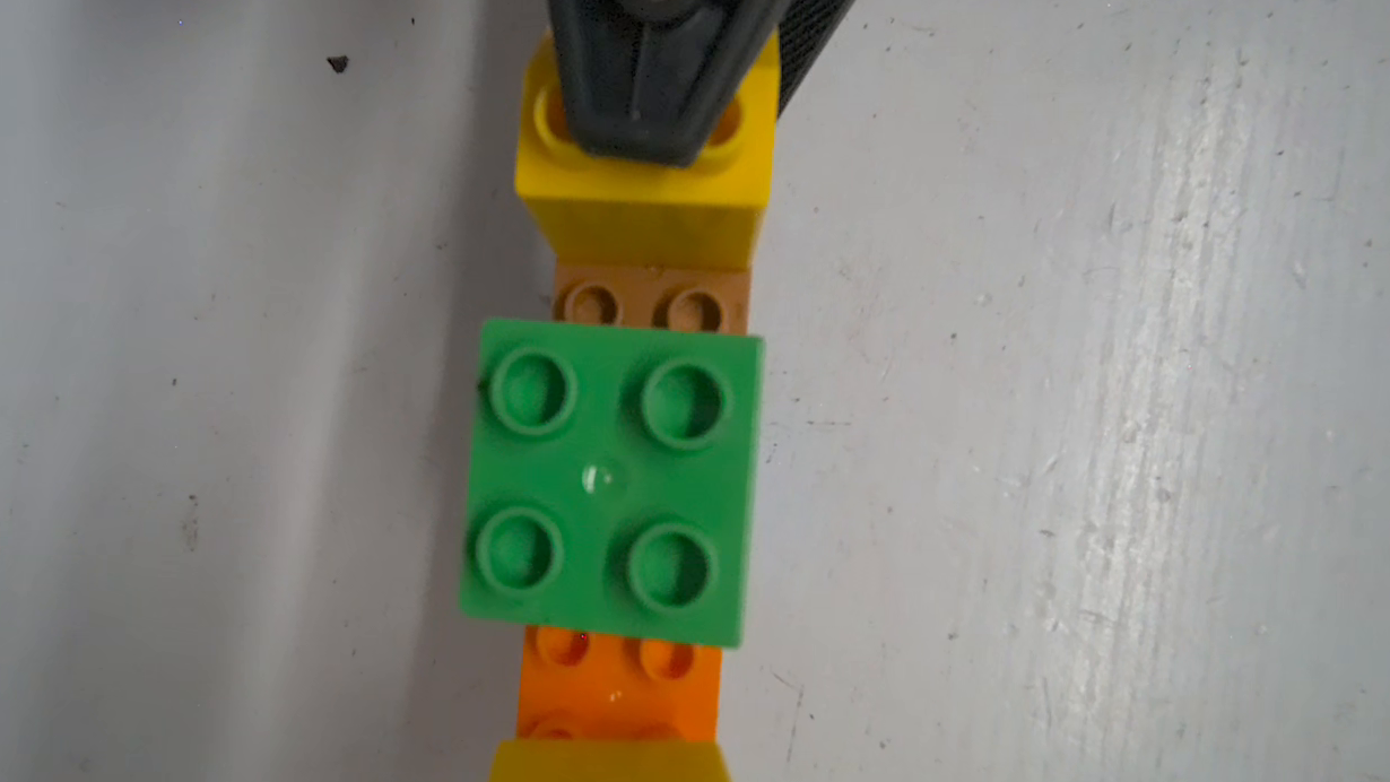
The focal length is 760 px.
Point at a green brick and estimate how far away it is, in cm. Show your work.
Pixel: (614, 414)
Edge pixels: (599, 630), (624, 329)
Span in pixels = √((624 - 599)² + (630 - 329)²) = 302 px
True span ≈ 3.3 cm
Depth = focal length · true span / span in pixels = 760 · 3.3 / 302 = 8.3 cm
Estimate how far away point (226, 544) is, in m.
0.193
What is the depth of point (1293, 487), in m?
0.157
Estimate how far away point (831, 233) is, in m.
0.174
